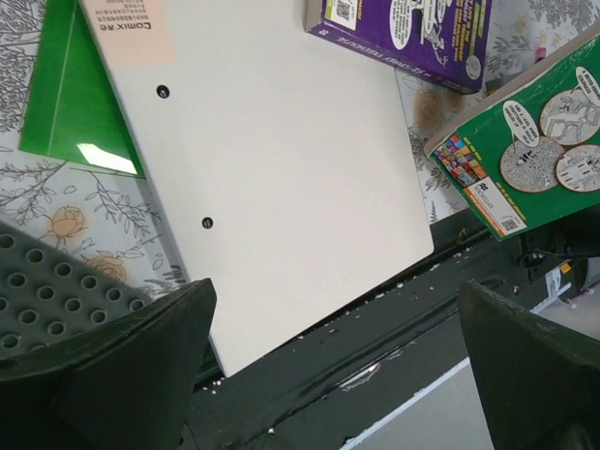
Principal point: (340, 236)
1. What is the vector from the point where the gripper's fingertips close together to the dark grey studded baseplate? Camera axes: x right, y down, z forward. Unit: inches.
(-7.3, 0.7, 3.5)
2. vector from the fingertips to the worn book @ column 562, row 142, camera axes (x right, y down, z forward), in inches?
(7.3, -3.8, 7.6)
